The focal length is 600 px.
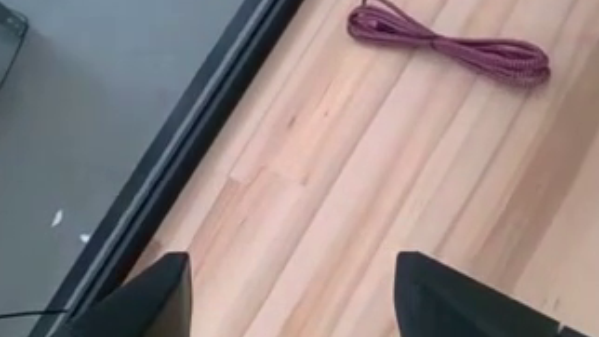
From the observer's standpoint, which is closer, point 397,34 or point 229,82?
point 397,34

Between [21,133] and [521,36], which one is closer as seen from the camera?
[521,36]

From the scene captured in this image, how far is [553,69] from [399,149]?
11.2 cm

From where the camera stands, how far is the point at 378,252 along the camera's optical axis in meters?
0.411

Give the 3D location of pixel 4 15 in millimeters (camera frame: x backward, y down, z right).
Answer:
(-2579, -682, -1317)

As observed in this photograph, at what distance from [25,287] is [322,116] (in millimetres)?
1717

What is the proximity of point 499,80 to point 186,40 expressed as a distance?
5.712 ft

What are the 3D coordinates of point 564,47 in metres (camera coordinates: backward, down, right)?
(-0.417, -0.080, 0.174)

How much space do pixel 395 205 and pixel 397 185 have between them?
0.015 meters

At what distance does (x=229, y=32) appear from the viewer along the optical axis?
1951 millimetres

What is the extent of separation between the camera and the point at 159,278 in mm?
91

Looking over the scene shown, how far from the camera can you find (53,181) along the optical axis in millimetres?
2047

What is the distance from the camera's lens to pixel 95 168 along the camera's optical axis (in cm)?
196.9

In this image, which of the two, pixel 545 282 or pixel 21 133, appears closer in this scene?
pixel 545 282

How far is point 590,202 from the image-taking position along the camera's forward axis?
0.365 metres

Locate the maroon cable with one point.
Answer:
(451, 47)

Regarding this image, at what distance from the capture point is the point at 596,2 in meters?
0.421

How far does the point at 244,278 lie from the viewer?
1.478ft
